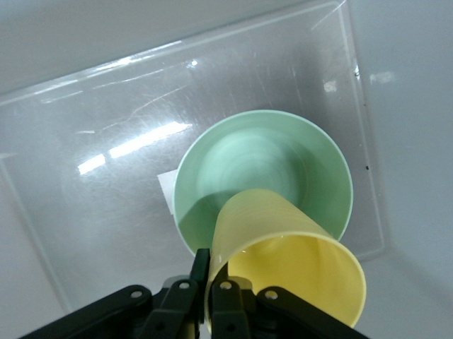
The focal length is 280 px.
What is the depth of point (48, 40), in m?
0.194
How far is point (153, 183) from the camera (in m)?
0.221
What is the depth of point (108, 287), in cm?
23.8
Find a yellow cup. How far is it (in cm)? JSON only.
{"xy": [271, 245], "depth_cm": 22.2}
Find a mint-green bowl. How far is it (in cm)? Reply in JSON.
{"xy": [276, 151], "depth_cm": 21.7}
